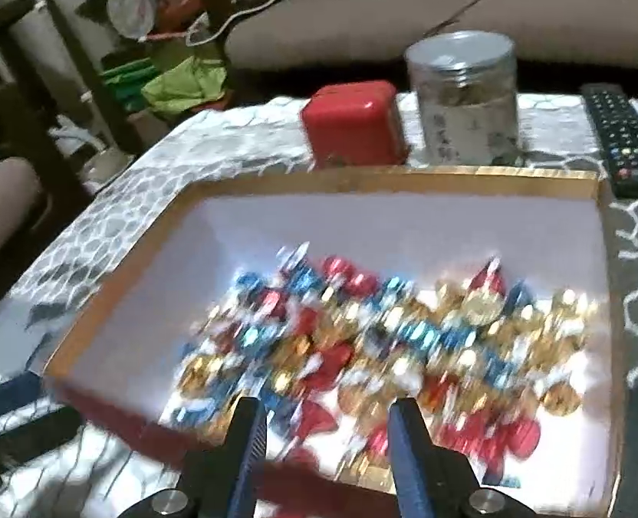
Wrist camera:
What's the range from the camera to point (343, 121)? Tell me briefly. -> About 37.9 cm.
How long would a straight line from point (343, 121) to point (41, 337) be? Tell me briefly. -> The distance is about 33.9 cm.
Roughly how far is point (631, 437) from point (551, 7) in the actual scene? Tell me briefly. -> 83.7 cm
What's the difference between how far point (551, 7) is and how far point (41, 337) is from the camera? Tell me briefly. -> It's 33.9 cm farther away.
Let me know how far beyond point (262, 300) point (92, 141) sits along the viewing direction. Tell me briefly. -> My estimate is 98.3 cm.
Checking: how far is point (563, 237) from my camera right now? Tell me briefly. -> Estimated at 22.9 cm.
